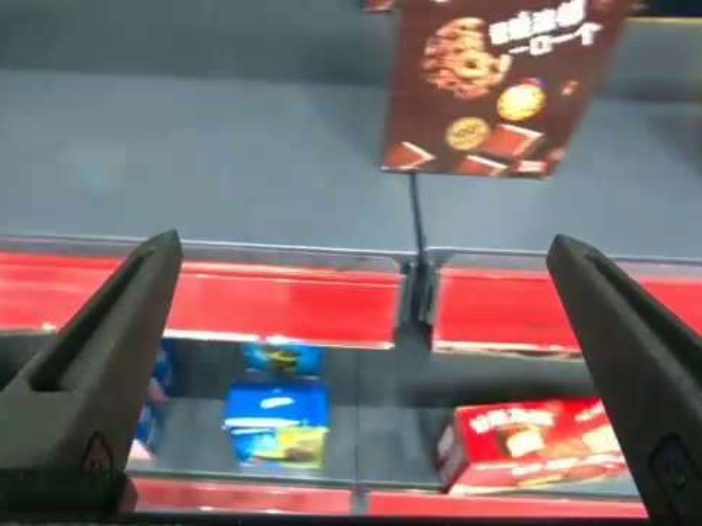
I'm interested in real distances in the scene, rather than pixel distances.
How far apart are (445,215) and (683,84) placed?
0.207m

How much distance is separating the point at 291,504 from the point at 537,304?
43.0 cm

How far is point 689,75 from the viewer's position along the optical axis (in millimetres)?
319

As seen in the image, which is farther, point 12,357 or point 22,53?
point 12,357

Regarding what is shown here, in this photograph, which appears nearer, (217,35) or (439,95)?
(439,95)

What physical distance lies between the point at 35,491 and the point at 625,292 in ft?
0.355

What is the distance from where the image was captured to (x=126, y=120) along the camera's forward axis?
0.882ft

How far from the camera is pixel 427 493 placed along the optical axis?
0.529 m

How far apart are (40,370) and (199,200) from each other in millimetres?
164

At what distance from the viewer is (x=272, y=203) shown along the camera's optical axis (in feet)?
0.763

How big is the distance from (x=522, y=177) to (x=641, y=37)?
0.638 feet

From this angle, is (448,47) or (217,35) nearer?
(448,47)

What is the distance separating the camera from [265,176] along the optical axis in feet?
0.804

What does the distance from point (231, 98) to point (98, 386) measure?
0.242m

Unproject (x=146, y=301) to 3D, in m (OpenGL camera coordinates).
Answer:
(-0.042, -0.008, -0.098)

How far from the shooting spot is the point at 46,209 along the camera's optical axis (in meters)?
0.223

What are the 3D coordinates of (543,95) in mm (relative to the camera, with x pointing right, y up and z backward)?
(84, 74, -214)

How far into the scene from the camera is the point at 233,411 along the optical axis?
43.9 centimetres

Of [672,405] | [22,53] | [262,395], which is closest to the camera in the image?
[672,405]

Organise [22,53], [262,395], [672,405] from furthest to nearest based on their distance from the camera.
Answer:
[262,395]
[22,53]
[672,405]

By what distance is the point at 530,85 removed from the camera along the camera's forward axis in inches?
8.27

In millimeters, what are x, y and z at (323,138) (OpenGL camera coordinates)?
(-15, 69, -266)

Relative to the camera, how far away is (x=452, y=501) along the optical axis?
529 mm
